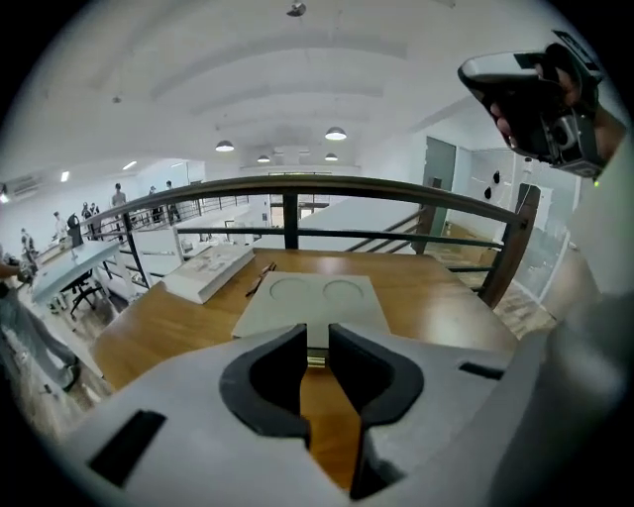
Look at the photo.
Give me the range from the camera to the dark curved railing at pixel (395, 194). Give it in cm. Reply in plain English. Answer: The dark curved railing at pixel (395, 194) sits 55.4cm from the camera.
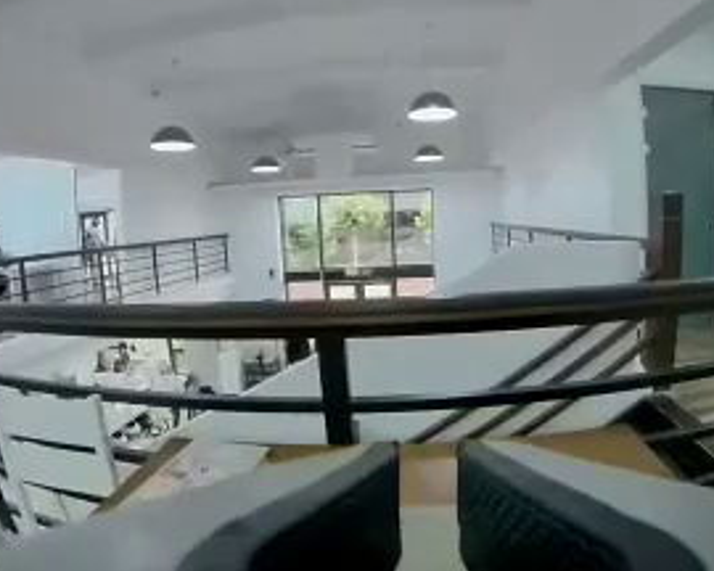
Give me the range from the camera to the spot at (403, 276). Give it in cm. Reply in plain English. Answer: The spot at (403, 276) sits 718.0cm from the camera.
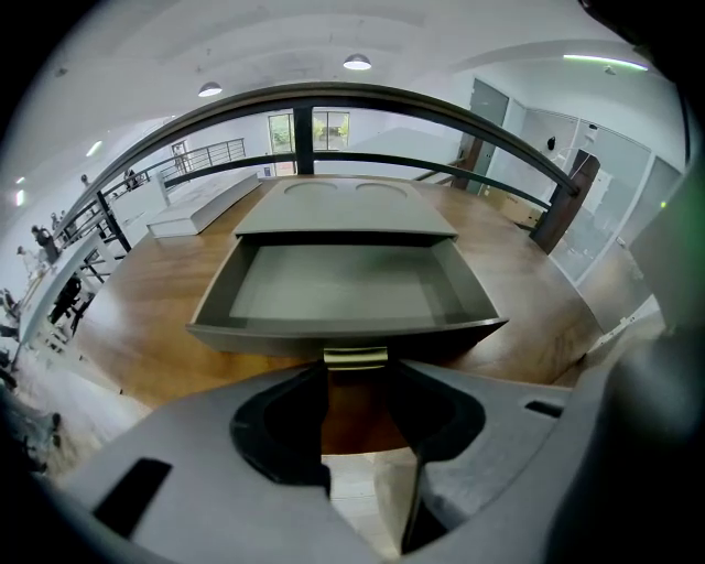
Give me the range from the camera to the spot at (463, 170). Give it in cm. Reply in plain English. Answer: The spot at (463, 170) sits 54.4cm from the camera.
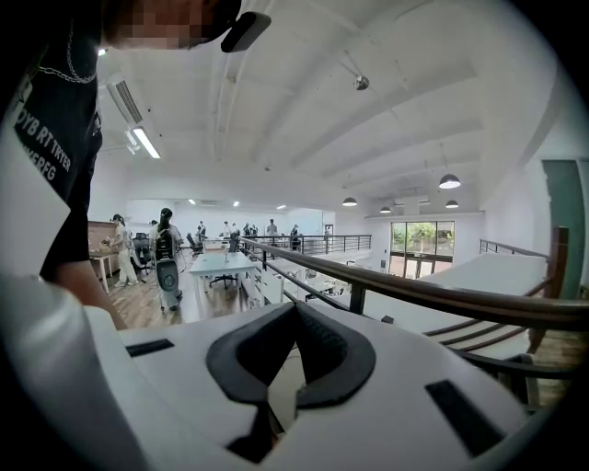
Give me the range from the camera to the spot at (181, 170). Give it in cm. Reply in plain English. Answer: The spot at (181, 170) sits 336.3cm from the camera.
